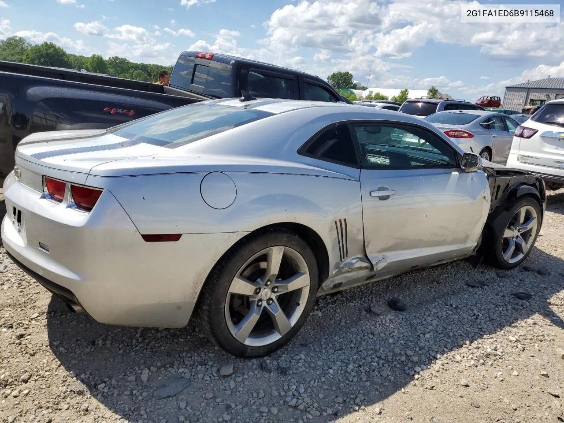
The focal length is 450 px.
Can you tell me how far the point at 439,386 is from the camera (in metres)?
2.66

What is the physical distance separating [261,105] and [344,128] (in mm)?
630

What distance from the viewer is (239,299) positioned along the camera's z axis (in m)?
2.71

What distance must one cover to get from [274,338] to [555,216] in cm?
605

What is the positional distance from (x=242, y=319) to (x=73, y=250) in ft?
3.37

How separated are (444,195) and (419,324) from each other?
1.01 meters

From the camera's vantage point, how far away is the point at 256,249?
8.12ft

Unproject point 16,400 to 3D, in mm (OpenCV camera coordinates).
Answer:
(-1335, 950, 2242)

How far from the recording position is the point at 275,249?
258 centimetres

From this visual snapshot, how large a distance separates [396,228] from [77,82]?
364 centimetres

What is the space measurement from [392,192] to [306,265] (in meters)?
0.85

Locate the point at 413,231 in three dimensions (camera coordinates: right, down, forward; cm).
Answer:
(98, 15, 333)

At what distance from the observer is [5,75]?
4230mm

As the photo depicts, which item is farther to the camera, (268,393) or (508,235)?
(508,235)

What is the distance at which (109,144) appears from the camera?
9.02 ft

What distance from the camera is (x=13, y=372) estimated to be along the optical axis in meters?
2.44

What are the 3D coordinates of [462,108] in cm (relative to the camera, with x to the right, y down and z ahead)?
(561, -321, 1388)

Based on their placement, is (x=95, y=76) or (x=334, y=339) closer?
(x=334, y=339)

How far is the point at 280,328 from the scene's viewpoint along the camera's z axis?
2.75 metres

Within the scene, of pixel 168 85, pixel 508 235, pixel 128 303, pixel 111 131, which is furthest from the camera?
pixel 168 85

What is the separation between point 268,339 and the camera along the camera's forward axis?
2730 millimetres

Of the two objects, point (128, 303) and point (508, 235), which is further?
point (508, 235)

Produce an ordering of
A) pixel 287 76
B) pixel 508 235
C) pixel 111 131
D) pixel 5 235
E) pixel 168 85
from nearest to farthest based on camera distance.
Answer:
pixel 5 235 → pixel 111 131 → pixel 508 235 → pixel 287 76 → pixel 168 85
